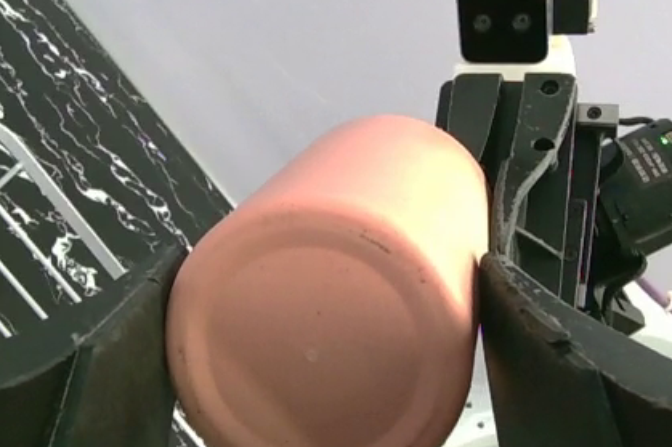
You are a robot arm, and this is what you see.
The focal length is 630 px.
The horizontal offset in the image from the tool tip to the pink cup is 0.1 inches to the left.
